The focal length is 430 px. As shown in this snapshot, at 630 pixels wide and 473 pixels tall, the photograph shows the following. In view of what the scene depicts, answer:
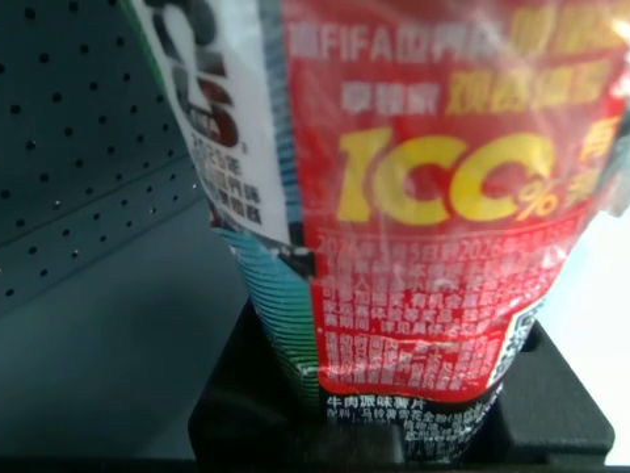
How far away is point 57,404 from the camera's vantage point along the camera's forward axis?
0.26 metres

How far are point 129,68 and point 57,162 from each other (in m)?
0.08

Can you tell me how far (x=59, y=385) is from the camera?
273 millimetres

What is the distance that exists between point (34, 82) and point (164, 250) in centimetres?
15.4

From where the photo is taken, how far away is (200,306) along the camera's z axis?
1.096 feet

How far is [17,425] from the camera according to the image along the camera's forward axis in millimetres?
252

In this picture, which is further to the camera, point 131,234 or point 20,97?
point 131,234

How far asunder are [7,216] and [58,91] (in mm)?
85

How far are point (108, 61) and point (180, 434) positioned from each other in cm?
24.4

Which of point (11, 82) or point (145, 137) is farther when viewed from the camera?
point (145, 137)

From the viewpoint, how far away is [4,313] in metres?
0.30

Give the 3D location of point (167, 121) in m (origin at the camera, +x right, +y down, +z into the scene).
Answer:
(-0.117, -0.092, 0.353)

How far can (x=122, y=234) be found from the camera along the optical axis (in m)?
0.36

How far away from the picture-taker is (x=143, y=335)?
308 mm

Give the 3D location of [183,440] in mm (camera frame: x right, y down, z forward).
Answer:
(-78, 122, 259)

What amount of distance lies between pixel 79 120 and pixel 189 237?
0.13 m

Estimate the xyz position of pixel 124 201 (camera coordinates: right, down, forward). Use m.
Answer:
(-0.152, -0.028, 0.355)

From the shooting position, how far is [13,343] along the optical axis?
0.29 metres

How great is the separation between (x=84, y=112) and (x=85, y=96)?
0.01 meters

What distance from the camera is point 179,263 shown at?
1.194ft
